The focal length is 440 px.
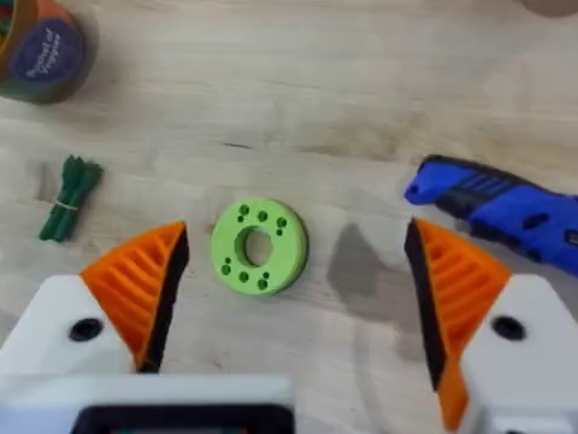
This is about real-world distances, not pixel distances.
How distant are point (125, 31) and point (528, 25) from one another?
40.5cm

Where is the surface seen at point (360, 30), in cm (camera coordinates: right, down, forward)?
(6.5, -17.0, 40.0)

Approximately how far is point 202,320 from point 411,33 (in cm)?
32.8

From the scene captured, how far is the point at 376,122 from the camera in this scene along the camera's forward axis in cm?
38.9

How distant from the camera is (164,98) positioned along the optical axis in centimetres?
46.8

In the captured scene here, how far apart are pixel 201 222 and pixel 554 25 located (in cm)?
34.9

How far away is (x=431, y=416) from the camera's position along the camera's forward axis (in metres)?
0.35

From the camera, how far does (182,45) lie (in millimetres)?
465

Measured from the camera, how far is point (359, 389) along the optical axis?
14.77 inches

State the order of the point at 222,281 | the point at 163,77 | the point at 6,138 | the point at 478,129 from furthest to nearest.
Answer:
the point at 6,138
the point at 163,77
the point at 222,281
the point at 478,129

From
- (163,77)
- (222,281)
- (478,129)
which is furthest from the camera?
(163,77)

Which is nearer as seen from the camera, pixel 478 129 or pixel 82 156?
pixel 478 129

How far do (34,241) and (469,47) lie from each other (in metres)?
0.50

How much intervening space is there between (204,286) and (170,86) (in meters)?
0.21

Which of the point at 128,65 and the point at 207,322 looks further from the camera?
the point at 128,65

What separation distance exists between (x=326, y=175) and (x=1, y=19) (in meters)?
0.38

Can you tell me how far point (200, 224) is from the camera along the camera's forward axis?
44.0 centimetres

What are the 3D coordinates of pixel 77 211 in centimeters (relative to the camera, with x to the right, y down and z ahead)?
(-23.6, -0.6, 49.1)

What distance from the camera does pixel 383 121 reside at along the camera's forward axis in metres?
0.39

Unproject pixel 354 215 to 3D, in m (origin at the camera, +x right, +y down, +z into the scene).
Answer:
(0.058, -0.002, 0.388)

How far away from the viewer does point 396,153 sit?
38.0 cm

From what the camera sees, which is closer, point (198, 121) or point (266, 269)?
point (266, 269)

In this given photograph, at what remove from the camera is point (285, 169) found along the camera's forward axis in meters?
0.41
